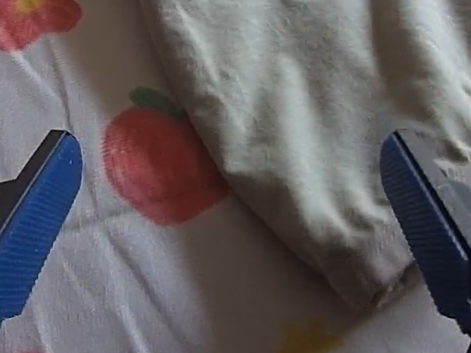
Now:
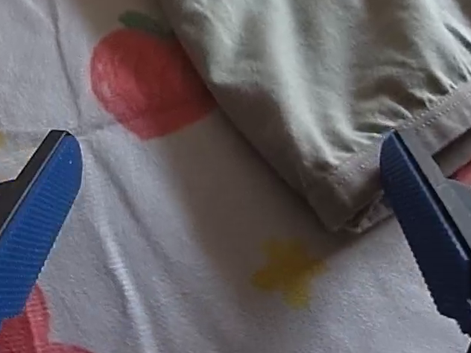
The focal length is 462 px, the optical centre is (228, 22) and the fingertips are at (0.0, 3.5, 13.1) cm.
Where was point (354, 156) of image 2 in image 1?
[373, 235]
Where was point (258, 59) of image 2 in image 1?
[272, 144]
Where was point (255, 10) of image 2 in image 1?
[268, 88]
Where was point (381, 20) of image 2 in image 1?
[397, 89]
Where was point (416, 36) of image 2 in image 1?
[433, 105]
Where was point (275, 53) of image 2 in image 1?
[289, 135]
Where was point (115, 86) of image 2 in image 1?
[130, 170]
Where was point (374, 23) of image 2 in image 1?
[390, 92]
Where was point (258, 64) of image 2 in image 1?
[273, 150]
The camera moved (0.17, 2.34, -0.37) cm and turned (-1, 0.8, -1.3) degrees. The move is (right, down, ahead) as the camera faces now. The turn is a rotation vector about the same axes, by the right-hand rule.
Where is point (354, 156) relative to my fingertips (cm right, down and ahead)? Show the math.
In image 1: (373, 235)
Lens distortion: too large to triangulate
Estimated depth ≈ 12.0 cm
Right of the camera ≈ 3.4 cm
Down from the camera ≈ 3.7 cm
From the fingertips = (right, down, depth) - fingertips = (3.4, 3.7, 12.0) - (0.0, 3.5, 13.1) = (3.4, 0.2, -1.1) cm
If I closed now, would that point be between the fingertips? maybe
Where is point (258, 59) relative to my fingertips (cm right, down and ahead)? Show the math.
In image 1: (272, 144)
Lens distortion: small
Without the rotation = (272, 144) rotated by (1, -0.8, 1.3) degrees = (263, 136)
Parallax in y = 136 - 59 = 77 px
Pixels from centre = 136 - 22 = 114 px
Depth = (focal length × move down - pixels from centre × move ahead) / parallax = (462 × 2.34 - 114 × (-0.37)) / 77 = (1081.08 - (-42.18)) / 77 = 1123.26 / 77 = 14.6 cm
Right of the camera = (x - centre x) × depth / focal length = (258 - 228) × 14.6 / 462 = 0.9 cm
Down from the camera = (y - centre y) × depth / focal length = (59 - 22) × 14.6 / 462 = 1.2 cm
From the fingertips = (right, down, depth) - fingertips = (0.9, 1.2, 14.6) - (0.0, 3.5, 13.1) = (0.9, -2.3, 1.5) cm
If I closed now, would that point be between the fingertips? no
